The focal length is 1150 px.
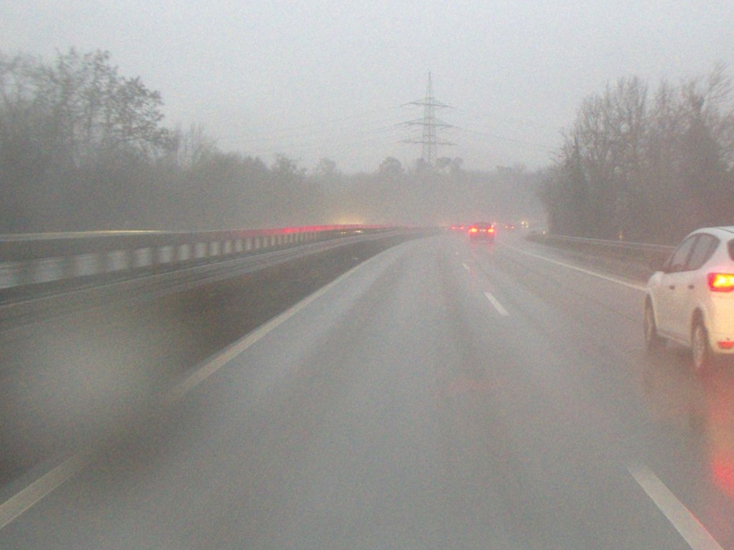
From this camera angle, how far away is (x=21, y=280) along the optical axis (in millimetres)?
11610

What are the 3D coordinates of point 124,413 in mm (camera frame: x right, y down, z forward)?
(-1867, 1018, 9135)

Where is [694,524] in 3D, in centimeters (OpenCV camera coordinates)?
(168, 122, 590)

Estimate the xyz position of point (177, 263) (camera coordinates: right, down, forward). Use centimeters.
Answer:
(-292, -19, 1811)

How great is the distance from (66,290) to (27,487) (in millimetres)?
6322

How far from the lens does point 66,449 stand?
7.85 meters

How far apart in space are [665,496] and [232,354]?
23.7 ft

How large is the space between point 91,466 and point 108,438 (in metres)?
0.71

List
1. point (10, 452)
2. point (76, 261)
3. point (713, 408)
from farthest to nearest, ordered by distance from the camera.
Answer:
point (76, 261), point (713, 408), point (10, 452)

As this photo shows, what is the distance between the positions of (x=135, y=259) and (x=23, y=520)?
381 inches

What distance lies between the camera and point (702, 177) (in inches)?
2147

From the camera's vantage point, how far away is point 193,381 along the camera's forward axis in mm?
11005

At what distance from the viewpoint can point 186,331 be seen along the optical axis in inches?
594

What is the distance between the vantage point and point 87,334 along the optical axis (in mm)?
14320

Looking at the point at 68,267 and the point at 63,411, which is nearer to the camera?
the point at 63,411

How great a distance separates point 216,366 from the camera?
11.9 m

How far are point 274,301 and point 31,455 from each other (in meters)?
14.1

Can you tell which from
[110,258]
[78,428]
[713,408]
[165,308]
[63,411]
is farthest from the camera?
[165,308]

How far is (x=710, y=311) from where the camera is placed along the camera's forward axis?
33.0 ft

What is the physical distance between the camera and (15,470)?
7.16 meters

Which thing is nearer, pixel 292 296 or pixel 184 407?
pixel 184 407

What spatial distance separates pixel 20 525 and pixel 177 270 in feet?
40.2

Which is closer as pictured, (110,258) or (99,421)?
(99,421)
